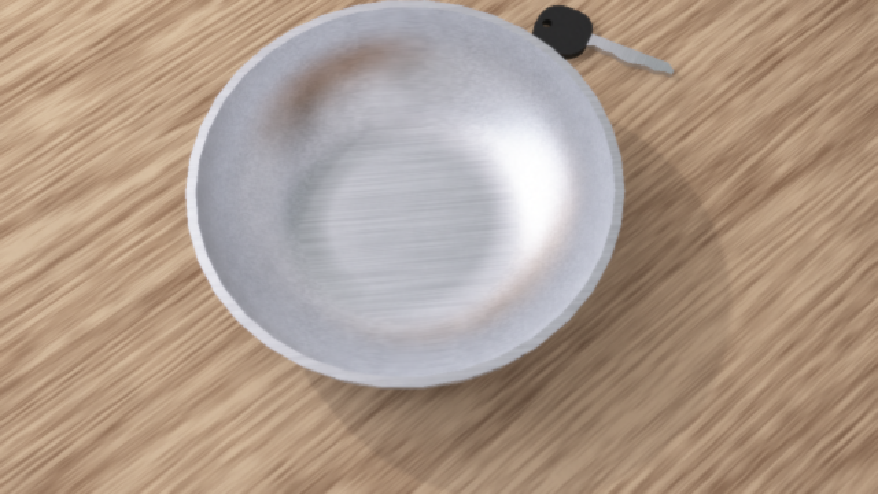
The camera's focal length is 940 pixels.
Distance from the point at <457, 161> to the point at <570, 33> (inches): 2.8
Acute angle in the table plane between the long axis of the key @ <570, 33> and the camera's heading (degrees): 64
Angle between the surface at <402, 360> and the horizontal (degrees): 42
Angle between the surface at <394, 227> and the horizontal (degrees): 0
